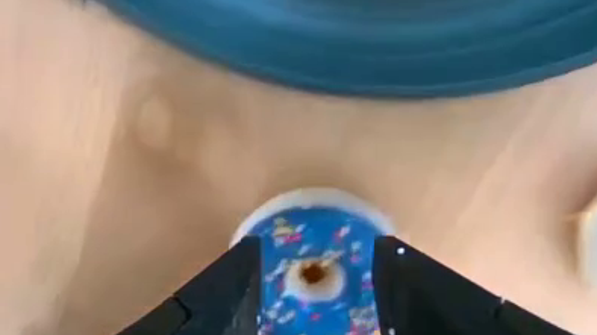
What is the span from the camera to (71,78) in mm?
136

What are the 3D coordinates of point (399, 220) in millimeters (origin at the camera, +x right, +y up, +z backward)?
(31, -17, -156)

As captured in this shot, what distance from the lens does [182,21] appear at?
107mm

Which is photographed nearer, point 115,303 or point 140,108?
point 140,108

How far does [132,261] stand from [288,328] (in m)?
0.056

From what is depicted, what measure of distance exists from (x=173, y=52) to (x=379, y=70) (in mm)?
58

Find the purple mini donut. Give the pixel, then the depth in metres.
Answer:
[309,273], 0.138 metres

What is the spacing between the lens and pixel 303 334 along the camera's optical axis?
0.142 m

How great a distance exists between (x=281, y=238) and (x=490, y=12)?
0.245 feet

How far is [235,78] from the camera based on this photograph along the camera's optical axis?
0.137 meters

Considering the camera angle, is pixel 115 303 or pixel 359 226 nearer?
pixel 359 226

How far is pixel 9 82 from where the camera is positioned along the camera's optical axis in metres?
0.136

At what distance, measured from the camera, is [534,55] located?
11.1 cm

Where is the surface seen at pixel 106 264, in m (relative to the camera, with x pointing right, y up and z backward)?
(-0.064, -0.032, -0.158)

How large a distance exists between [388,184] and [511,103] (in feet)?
0.134

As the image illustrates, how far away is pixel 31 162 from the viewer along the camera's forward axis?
0.473 feet

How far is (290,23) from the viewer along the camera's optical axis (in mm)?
114

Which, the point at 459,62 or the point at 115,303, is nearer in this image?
the point at 459,62
